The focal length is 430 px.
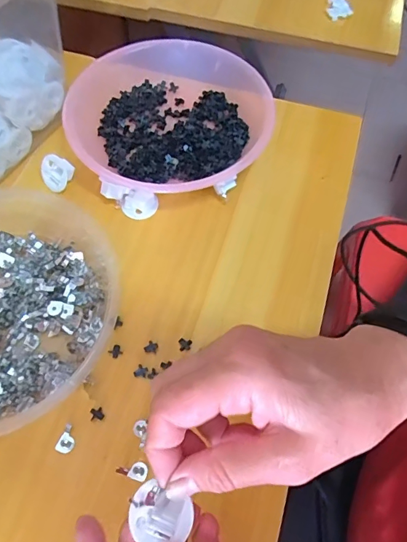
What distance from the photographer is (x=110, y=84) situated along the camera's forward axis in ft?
1.455

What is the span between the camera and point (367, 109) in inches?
44.21

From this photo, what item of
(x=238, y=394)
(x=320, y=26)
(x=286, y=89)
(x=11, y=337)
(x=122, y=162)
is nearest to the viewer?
(x=238, y=394)

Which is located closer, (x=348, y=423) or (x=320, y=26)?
(x=348, y=423)

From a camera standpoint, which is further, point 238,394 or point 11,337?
point 11,337

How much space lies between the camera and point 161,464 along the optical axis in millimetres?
199

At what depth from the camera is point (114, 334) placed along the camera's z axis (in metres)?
0.334

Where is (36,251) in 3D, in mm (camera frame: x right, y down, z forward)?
(-139, -16, 355)

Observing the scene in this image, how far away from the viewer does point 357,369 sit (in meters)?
0.201

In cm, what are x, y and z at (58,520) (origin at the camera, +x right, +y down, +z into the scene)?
(-9.4, 16.2, 27.2)

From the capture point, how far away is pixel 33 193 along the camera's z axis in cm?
34.2

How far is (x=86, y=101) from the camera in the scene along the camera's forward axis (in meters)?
0.423

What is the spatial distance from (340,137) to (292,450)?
366mm

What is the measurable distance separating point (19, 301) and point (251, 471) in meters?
0.232

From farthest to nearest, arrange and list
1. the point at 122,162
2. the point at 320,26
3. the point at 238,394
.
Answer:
the point at 320,26, the point at 122,162, the point at 238,394

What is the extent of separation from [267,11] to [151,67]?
29.7 cm

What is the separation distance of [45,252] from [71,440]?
0.495 feet

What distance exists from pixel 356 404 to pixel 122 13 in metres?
0.539

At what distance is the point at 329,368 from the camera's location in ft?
0.642

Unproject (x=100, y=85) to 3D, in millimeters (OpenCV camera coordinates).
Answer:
(-103, -185, 435)

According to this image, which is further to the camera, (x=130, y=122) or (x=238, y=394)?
(x=130, y=122)

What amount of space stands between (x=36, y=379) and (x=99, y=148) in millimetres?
224

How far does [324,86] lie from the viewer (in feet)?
3.513
